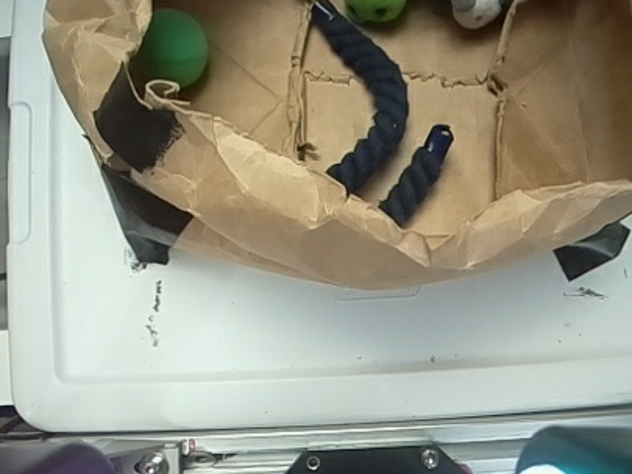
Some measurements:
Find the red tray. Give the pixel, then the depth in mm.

I can't answer that: there isn't a red tray in the photo.

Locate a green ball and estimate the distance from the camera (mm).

column 169, row 49, 257 millimetres

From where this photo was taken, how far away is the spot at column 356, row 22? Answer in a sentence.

The spot at column 356, row 22 lies at roughly 298 millimetres from the camera.

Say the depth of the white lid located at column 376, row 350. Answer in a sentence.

The z-distance from the camera to the white lid located at column 376, row 350 is 274 millimetres.

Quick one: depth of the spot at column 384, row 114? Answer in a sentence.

In this image, the depth of the spot at column 384, row 114 is roughly 263 millimetres.

